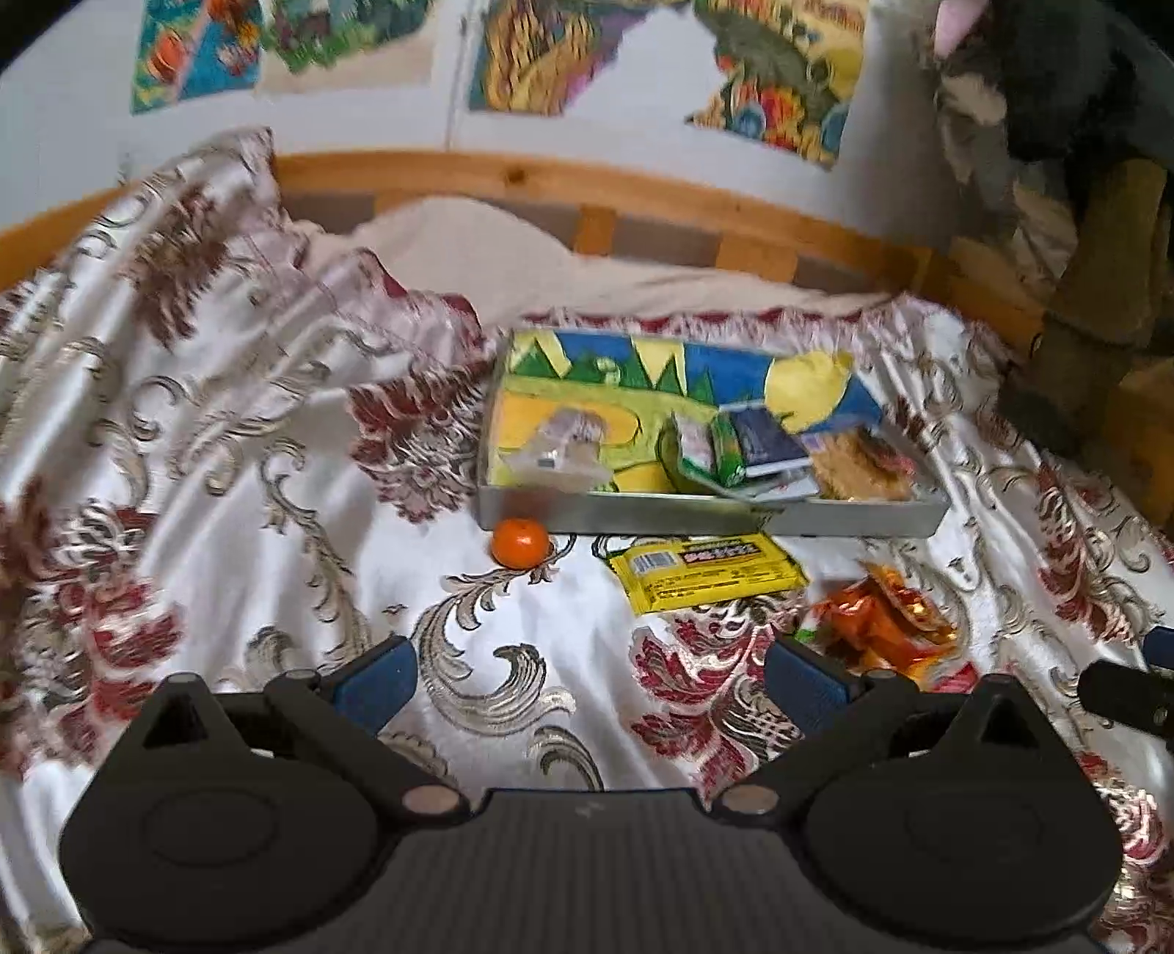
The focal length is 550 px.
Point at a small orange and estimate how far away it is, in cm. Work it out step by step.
Location: (519, 544)
Edge pixels: (491, 544), (549, 544)
Size in the image = 549 − 491 = 58 px
Real size ≈ 3.5 cm
Depth = focal length × real size ÷ size in the image = 550 × 3.5 ÷ 58 = 33.2 cm
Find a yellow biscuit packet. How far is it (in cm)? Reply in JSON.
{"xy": [670, 574], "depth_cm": 30.0}
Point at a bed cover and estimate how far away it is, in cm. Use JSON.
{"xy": [242, 415], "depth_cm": 29.6}
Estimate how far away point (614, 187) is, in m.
0.592
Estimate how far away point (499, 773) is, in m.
0.213
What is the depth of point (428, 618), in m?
0.266
